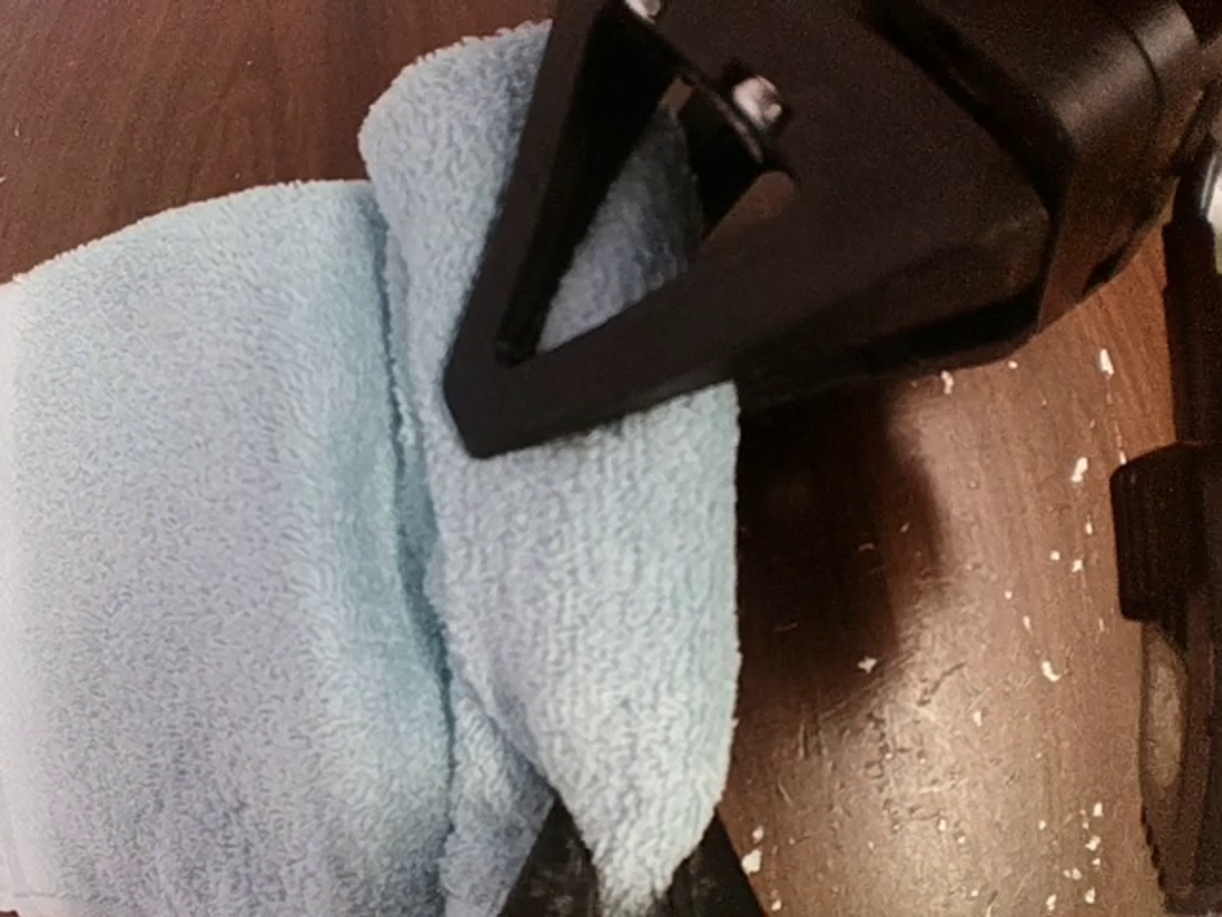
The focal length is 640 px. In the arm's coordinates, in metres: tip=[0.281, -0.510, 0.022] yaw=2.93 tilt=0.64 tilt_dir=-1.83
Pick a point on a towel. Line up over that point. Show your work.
Towel: at (316, 648)
Spot straight below the gripper: (633, 811)
Gap right in the image: about -0.053 m
Gap up in the image: about 0.024 m
Image right, in the arm's axes = (cos(yaw), sin(yaw)) = (cos(2.93), sin(2.93)) = (-0.978, 0.210)
Image up, in the arm's axes = (-sin(yaw), cos(yaw)) = (-0.210, -0.978)
Move = gap right * image right + gap up * image up = -0.053 * (-0.978, 0.210) + 0.024 * (-0.210, -0.978) = (0.047, -0.035) m
New position = tip + move = (0.281, -0.510) + (0.047, -0.035) = (0.328, -0.545) m
Distance to move = sqrt(0.047^2 + (-0.035)^2) = 0.059 m
Lined up to begin with (within 0.02 m)? 0.059 >= 0.02, so no
